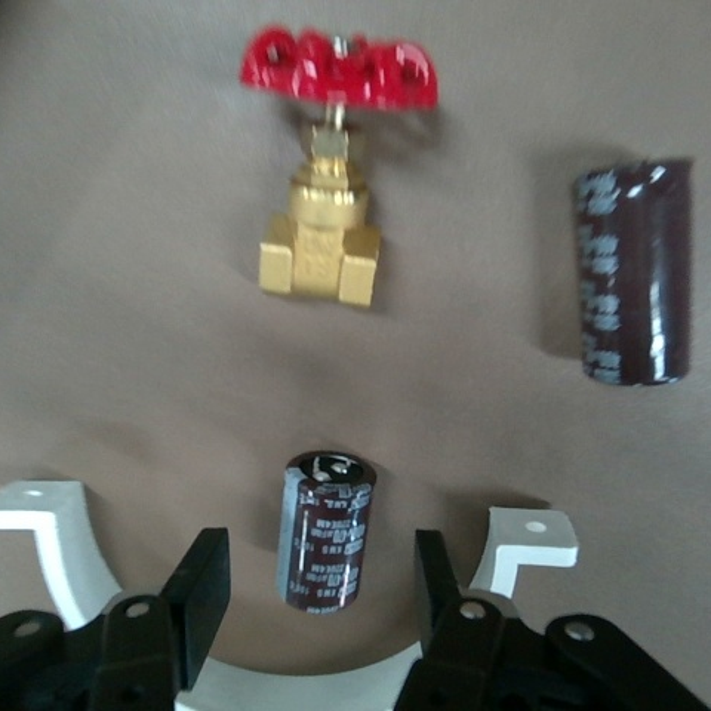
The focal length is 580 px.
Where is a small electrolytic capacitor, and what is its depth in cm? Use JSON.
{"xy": [328, 528], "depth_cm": 18.2}
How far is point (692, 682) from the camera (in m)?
0.219
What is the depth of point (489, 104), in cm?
17.3
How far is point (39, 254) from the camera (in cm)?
19.5
